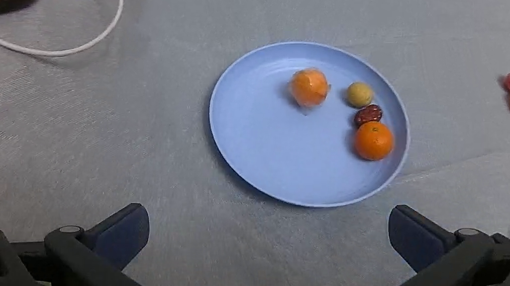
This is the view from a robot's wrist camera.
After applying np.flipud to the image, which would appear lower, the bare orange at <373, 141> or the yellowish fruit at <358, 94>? the yellowish fruit
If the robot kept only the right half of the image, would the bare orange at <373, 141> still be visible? yes
